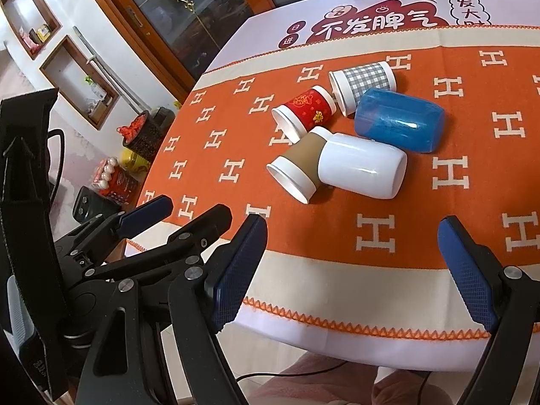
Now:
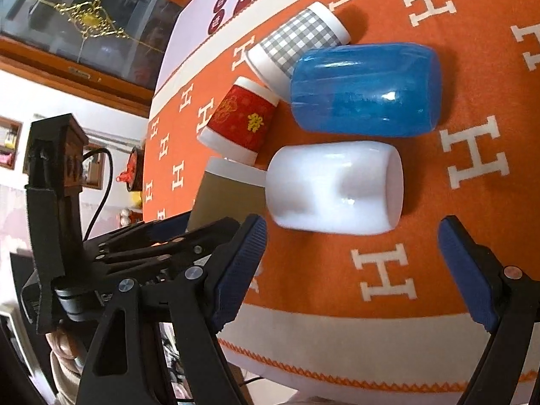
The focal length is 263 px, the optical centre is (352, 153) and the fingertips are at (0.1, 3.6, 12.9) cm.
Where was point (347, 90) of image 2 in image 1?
[390, 116]
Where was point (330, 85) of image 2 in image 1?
[381, 110]
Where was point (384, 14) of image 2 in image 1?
[419, 85]
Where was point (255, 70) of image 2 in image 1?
[336, 85]
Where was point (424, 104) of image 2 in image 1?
[430, 138]
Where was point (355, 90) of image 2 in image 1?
[395, 117]
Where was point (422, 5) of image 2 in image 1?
[444, 86]
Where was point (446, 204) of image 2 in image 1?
[427, 197]
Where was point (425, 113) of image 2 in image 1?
[429, 143]
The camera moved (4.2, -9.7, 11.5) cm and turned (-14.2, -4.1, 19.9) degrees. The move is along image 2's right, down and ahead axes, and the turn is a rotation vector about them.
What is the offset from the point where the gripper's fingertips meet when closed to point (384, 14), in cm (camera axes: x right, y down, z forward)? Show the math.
Same point in image 1: (419, 85)
Lens distortion: too large to triangulate
Depth ~ 24.0 cm
Right of the camera ~ 3.3 cm
Down from the camera ~ -14.2 cm
From the fingertips = (right, down, depth) - fingertips = (3.3, -14.2, 24.0) - (0.1, 3.6, 12.9) = (3.2, -17.8, 11.1) cm
Between the fingers? no
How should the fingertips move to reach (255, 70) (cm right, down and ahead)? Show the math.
Same point in image 1: (336, 85)
Lens distortion: too large to triangulate
Depth ~ 21.0 cm
Right of the camera ~ -8.5 cm
Down from the camera ~ -7.3 cm
From the fingertips = (right, down, depth) - fingertips = (-8.5, -7.3, 21.0) - (0.1, 3.6, 12.9) = (-8.6, -10.9, 8.1) cm
Between the fingers? no
